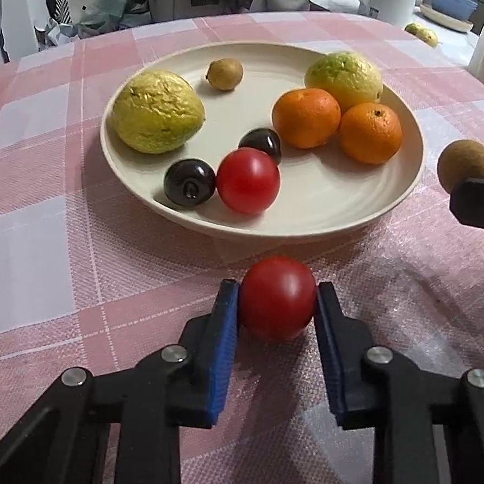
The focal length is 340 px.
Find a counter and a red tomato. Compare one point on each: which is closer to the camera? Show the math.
Counter: at (14, 244), depth ≈ 16.6 cm
Red tomato: at (277, 305), depth ≈ 12.8 cm
Compare the depths: 12.8 < 16.6
Closer: red tomato
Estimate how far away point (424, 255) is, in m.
0.196
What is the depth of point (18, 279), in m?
0.152
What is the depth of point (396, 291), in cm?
17.7
